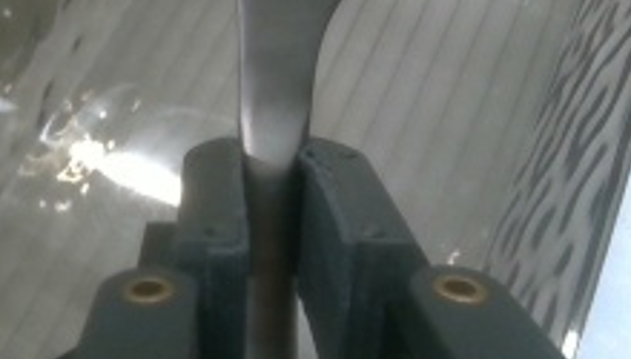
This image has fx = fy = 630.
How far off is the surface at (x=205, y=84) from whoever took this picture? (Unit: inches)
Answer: approximately 8.6 in
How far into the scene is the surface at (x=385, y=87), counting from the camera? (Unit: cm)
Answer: approximately 22.6 cm
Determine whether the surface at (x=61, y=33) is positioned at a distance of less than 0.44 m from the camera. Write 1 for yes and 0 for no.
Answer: 1
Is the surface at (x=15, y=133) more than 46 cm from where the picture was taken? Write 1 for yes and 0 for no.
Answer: 0
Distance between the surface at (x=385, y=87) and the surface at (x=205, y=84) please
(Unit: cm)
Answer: approximately 6.4 cm
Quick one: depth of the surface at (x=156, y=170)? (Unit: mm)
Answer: approximately 207 mm
